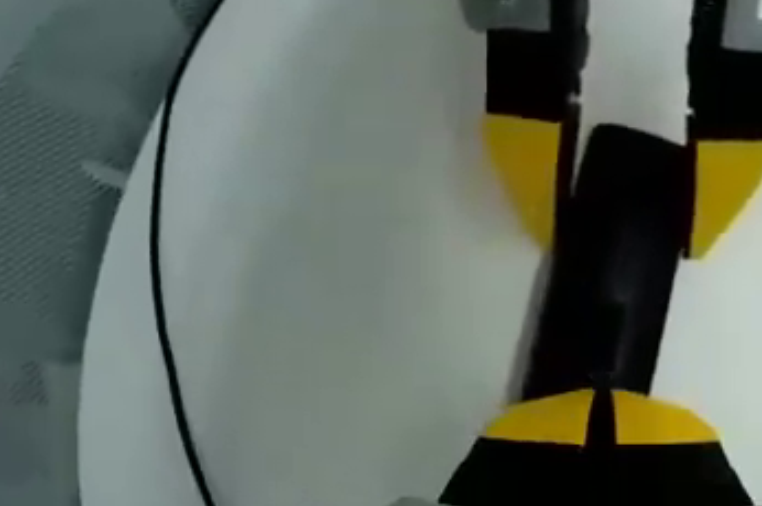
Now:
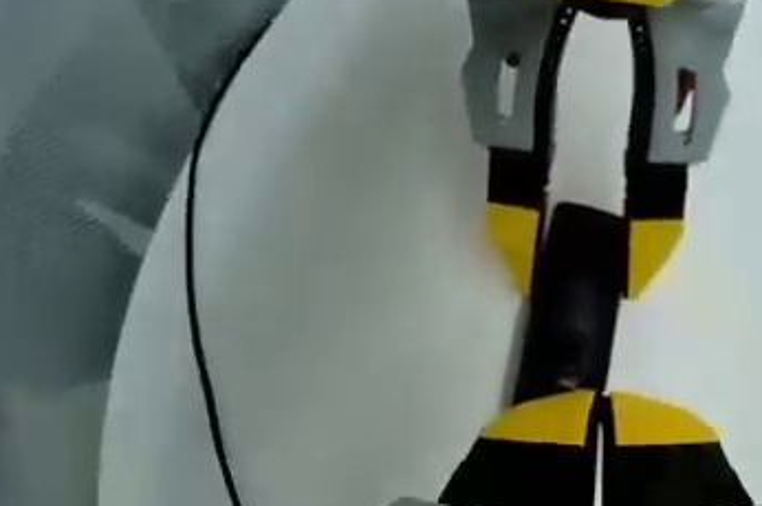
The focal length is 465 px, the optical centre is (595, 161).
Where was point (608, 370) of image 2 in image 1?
[657, 359]
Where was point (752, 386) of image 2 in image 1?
out of view
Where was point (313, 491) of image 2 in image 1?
[291, 490]
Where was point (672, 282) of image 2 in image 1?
[742, 244]
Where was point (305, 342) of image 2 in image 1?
[280, 313]
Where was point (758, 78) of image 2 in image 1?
out of view
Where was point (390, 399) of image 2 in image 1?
[377, 387]
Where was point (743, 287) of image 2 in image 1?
out of view
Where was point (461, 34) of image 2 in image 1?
out of view
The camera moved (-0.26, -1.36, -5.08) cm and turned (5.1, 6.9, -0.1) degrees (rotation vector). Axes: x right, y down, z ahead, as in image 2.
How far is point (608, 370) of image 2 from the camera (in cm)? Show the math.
Same point in image 1: (657, 359)
Lens distortion: too large to triangulate
Depth ≈ 18.6 cm
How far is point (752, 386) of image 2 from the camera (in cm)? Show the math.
Same point in image 1: out of view, so can't triangulate
Depth ≈ 20.3 cm
